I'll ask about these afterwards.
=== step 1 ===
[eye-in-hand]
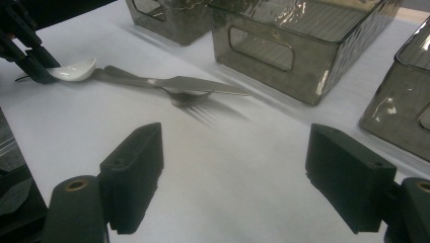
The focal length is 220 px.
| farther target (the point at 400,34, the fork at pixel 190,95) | The point at 400,34 |
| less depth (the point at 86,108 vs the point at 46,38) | The point at 86,108 |
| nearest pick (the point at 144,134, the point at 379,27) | The point at 144,134 |
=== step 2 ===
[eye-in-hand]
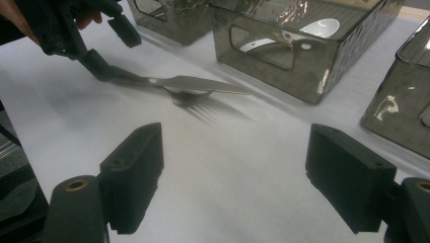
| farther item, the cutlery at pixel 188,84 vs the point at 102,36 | The point at 102,36 |
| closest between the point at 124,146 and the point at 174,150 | The point at 124,146 |
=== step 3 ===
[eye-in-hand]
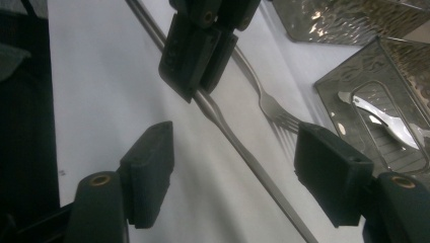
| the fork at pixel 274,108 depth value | 20.9 cm |
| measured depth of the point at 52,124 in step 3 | 12.8 cm |
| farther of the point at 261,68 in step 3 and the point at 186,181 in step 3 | The point at 261,68 in step 3 |
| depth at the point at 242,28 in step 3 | 11.8 cm |
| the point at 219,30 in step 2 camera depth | 26.5 cm |
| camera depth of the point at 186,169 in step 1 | 20.1 cm |
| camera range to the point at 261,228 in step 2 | 16.3 cm |
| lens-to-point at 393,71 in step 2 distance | 16.3 cm |
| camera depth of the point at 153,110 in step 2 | 25.7 cm |
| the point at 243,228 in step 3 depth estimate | 15.0 cm |
